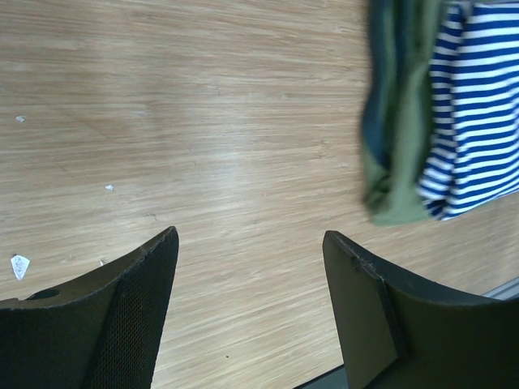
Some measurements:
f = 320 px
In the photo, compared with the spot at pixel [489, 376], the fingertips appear higher.
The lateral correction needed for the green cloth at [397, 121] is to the right.
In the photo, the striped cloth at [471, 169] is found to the right of the gripper.
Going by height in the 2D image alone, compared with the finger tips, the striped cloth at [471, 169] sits higher.
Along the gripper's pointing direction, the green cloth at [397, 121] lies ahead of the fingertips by 16.8 centimeters.
